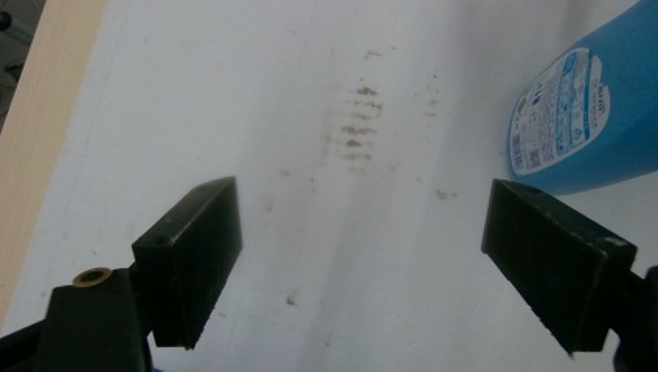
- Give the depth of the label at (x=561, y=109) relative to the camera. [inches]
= 7.4
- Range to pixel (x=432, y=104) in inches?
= 10.7
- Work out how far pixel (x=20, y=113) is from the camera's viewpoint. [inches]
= 12.7
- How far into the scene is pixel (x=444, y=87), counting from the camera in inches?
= 10.7
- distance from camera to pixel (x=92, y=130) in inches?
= 12.1
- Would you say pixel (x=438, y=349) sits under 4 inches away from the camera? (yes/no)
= No
